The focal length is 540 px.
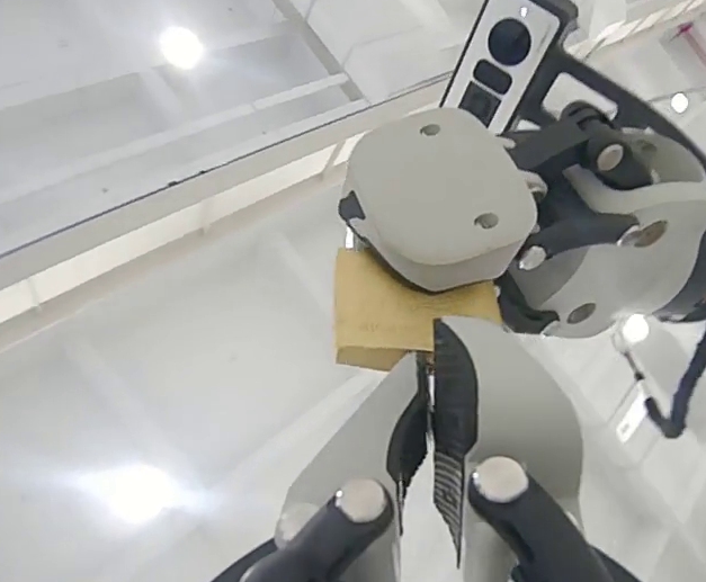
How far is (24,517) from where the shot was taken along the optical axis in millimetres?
2603

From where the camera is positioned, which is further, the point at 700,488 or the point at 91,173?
the point at 700,488

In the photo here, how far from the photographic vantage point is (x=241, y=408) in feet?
10.746

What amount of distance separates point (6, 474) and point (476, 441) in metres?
3.203

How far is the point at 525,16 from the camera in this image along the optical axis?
0.216 metres

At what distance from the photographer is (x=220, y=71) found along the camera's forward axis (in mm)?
4050

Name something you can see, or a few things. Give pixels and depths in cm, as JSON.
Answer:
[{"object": "thin metal key", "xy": [429, 400], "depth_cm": 10.9}, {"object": "padlock", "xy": [391, 321], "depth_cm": 13.8}]

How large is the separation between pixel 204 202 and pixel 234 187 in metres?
0.217

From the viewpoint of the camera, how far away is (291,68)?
421.0cm

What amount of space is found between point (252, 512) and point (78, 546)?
2.929ft

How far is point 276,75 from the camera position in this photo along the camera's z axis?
13.642 ft

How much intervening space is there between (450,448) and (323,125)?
13.095 feet

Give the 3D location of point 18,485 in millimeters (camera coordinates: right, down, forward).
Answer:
(-1633, 941, 2655)

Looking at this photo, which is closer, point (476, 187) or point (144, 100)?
point (476, 187)

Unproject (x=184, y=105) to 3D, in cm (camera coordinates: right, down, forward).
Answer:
(-110.8, -126.0, 386.3)

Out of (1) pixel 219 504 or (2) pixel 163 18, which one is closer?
(1) pixel 219 504

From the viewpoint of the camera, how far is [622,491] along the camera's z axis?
382.6cm

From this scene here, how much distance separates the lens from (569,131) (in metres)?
0.150
